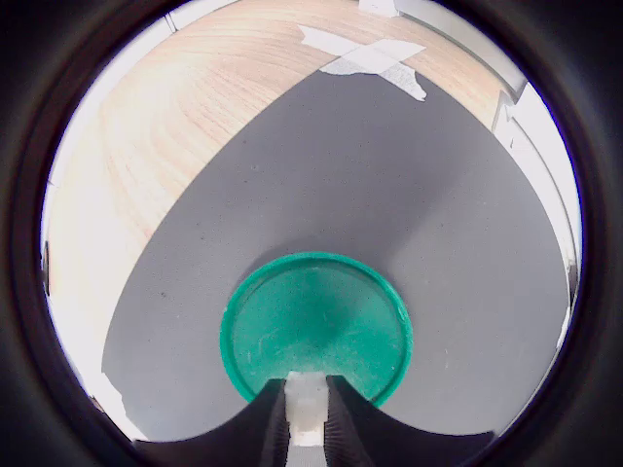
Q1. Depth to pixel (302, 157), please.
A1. 5.2 inches

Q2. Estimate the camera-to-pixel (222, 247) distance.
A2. 4.9 inches

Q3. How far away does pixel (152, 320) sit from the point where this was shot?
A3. 4.8 inches

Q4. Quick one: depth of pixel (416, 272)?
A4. 4.7 inches

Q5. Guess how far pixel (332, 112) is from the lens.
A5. 5.3 inches

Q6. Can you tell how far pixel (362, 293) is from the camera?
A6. 4.6 inches

